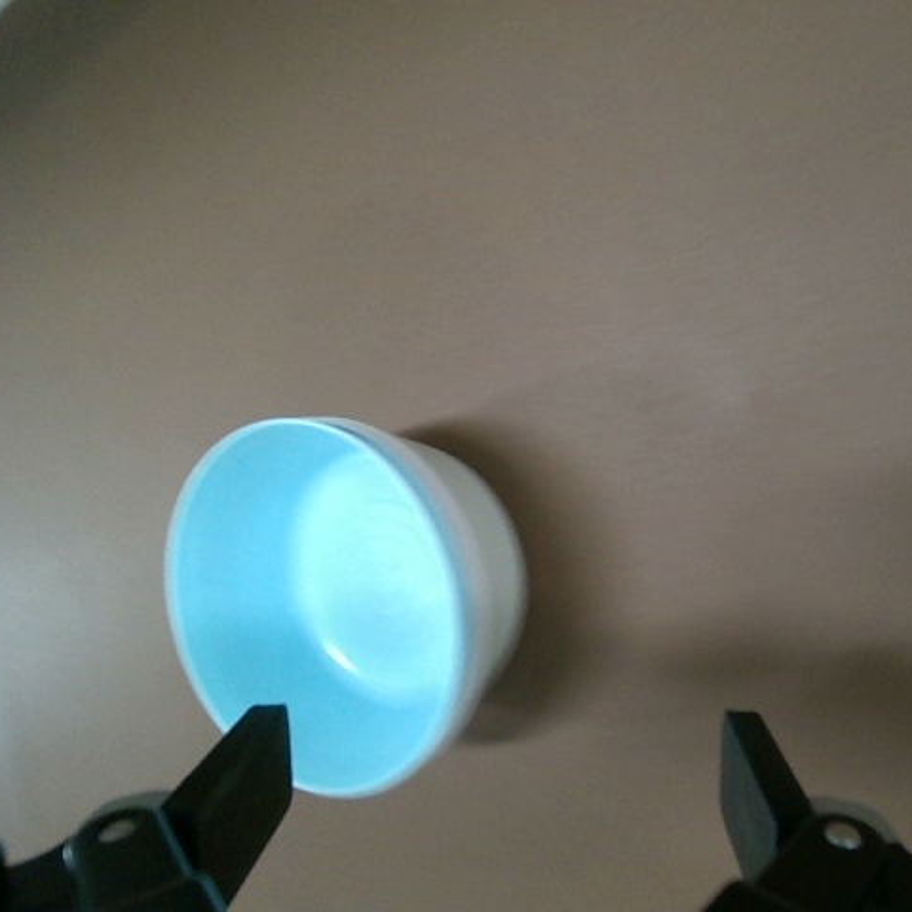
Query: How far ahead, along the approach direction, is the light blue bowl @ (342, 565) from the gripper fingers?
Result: about 5 inches
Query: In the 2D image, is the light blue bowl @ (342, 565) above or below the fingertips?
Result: above
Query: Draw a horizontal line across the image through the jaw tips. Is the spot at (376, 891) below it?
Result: yes
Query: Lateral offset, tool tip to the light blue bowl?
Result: 3 inches left
